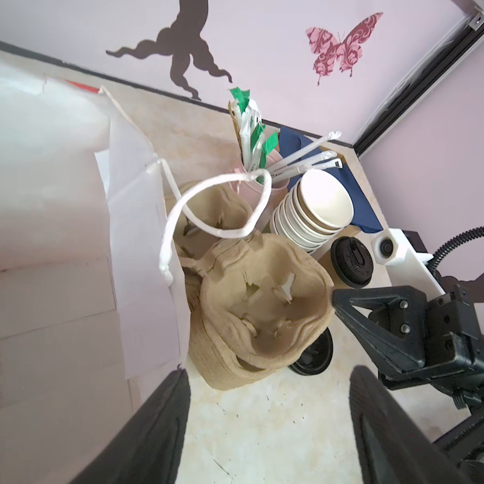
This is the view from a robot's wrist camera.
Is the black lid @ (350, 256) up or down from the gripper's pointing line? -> down
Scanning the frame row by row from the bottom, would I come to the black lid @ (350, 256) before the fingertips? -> no
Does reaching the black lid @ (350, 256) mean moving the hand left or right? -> right
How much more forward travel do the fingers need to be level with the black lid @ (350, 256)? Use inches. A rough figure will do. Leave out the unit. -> 13
